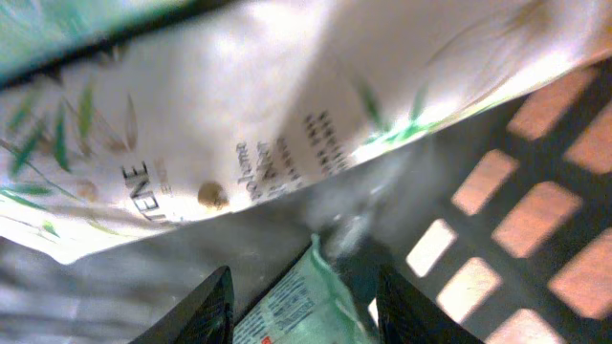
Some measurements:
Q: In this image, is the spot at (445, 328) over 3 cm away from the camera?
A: Yes.
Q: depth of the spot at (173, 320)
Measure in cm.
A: 6.4
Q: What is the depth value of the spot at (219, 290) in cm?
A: 8.1
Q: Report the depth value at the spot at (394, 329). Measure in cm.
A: 7.8
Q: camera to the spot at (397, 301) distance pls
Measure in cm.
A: 7.5
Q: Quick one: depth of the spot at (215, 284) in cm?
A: 8.0
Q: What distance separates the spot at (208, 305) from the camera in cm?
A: 7.4
